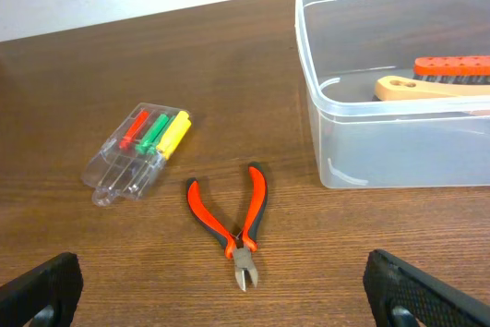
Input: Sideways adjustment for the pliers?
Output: 9 mm right
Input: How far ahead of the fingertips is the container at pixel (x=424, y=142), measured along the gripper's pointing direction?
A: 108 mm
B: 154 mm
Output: A
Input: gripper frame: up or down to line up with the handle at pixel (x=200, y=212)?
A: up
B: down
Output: B
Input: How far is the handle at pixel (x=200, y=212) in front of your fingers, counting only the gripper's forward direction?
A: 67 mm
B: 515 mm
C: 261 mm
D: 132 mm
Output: D
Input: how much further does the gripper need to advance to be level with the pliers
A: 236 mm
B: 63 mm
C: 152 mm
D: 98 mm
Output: D
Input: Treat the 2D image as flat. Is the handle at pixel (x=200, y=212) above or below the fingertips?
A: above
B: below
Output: A
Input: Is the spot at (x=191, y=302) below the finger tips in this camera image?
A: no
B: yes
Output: B
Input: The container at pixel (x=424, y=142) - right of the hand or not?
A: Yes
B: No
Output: A
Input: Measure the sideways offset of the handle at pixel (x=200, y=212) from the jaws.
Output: 19 mm left
